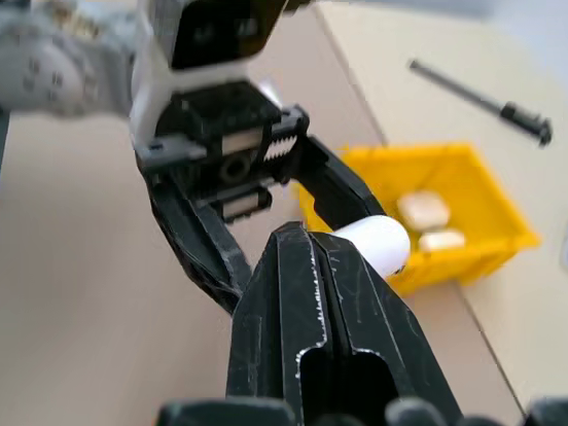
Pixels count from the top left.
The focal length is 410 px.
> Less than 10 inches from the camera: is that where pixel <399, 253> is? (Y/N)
Y.
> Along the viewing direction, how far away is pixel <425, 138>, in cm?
Approximately 49.9 centimetres.
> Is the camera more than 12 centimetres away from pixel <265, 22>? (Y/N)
Y.
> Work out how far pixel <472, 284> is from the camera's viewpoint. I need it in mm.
Approximately 377 millimetres.
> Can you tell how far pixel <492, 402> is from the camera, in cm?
Approximately 31.8 centimetres.
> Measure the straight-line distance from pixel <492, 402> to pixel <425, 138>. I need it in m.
Approximately 0.301 metres.
